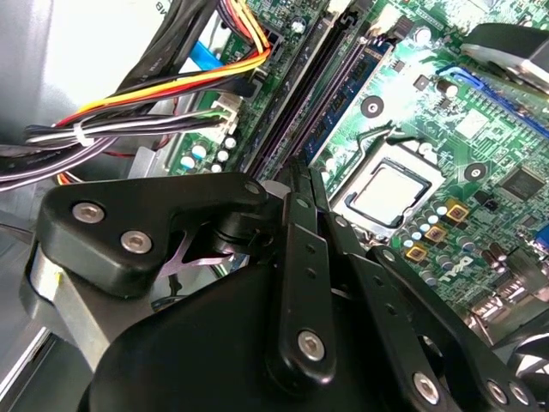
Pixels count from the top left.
how far is the spot at (275, 19) from the spot at (102, 160) in real life
(in cm) Tell me briefly.
Answer:
roughly 13.6 cm
From this vantage point, how far off is the spot at (275, 19) (cm)? Answer in a sentence.
Answer:
The camera is 15.7 cm from the spot at (275, 19).
Which object has the greater depth, the spot at (102, 160) or the spot at (127, 338)? Answer in a sentence.
Answer:
The spot at (102, 160) is the farther one.
